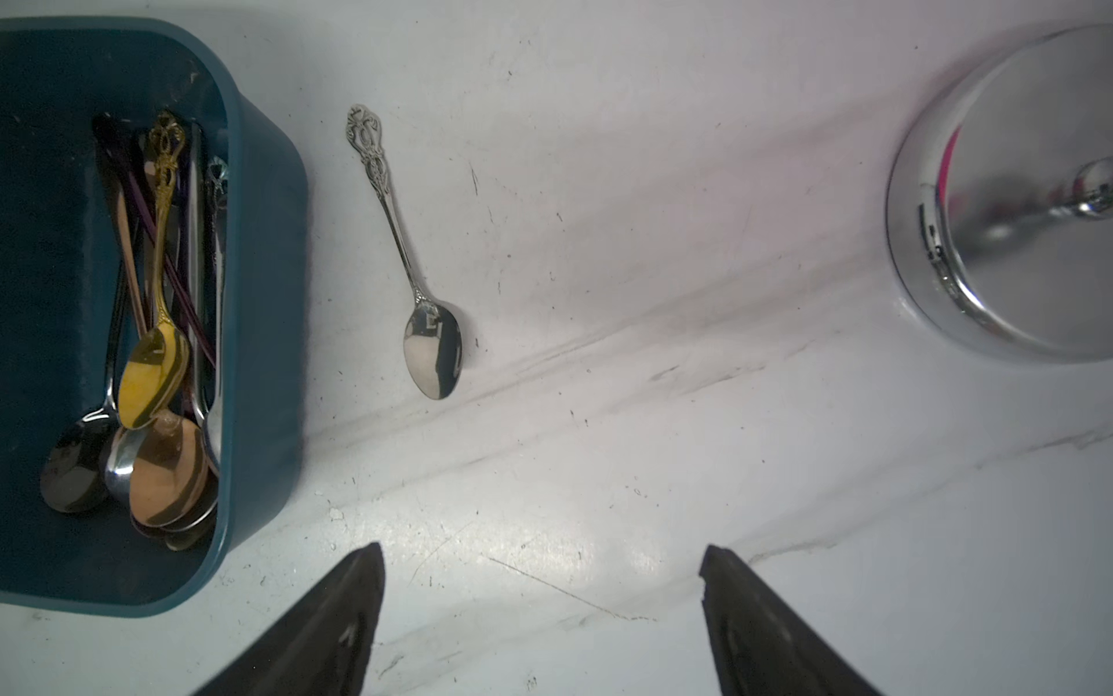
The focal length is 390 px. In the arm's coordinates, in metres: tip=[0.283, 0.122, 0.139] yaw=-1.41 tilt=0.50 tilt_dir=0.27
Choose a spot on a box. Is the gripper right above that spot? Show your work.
Box: at (265, 241)
Where the gripper would land: (557, 451)
Offset right in the picture ≈ -0.139 m
Offset up in the picture ≈ 0.101 m
Picture right, in the arm's axes = (cos(yaw), sin(yaw)) = (cos(-1.41), sin(-1.41)) = (0.160, -0.987)
Picture up, in the arm's axes = (-sin(yaw), cos(yaw)) = (0.987, 0.160)
Move = offset right · picture right + offset up · picture up = -0.139 · (0.160, -0.987) + 0.101 · (0.987, 0.160) = (0.077, 0.153) m
Target = tip + move = (0.283, 0.122) + (0.077, 0.153) = (0.360, 0.275) m
Distance to move = √(0.077² + 0.153²) = 0.171 m
Lined up (within 0.02 m)? 0.171 ≥ 0.02, so no
